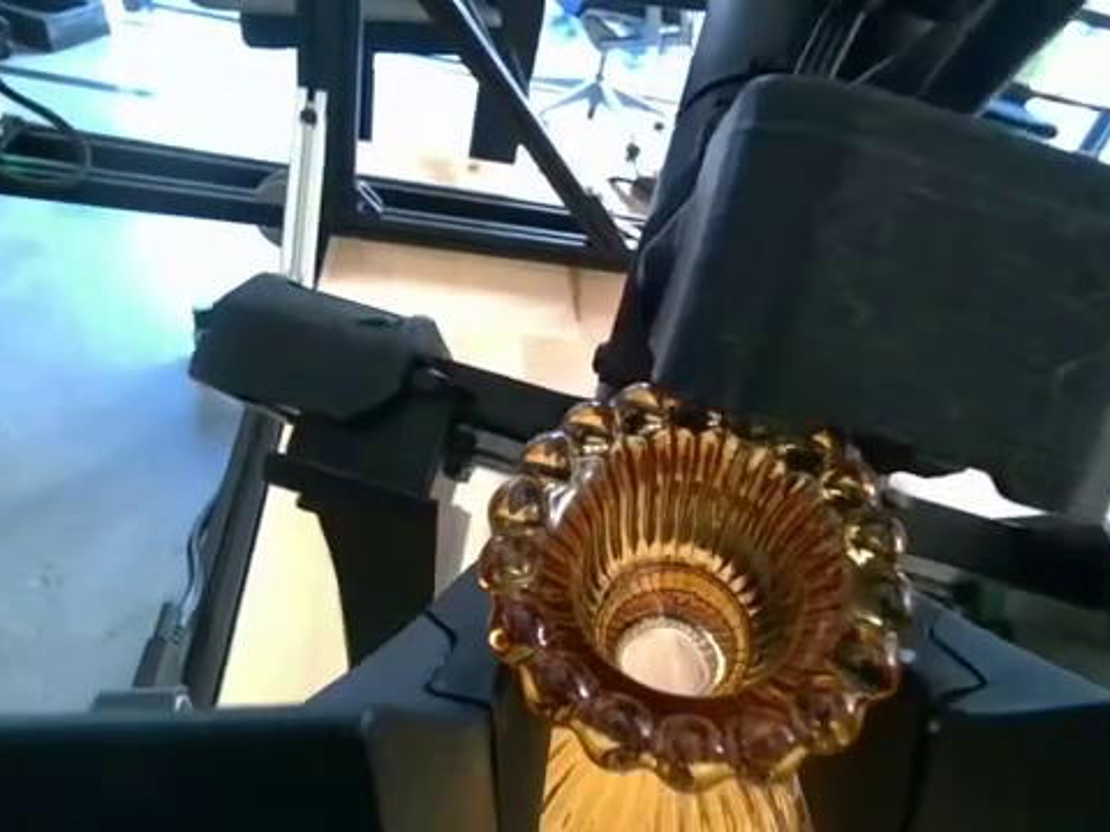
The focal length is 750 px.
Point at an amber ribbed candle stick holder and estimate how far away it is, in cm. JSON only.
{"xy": [687, 590], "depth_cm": 7.7}
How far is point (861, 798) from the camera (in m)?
0.07
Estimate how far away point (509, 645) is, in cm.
6.5
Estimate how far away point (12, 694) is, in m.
1.05
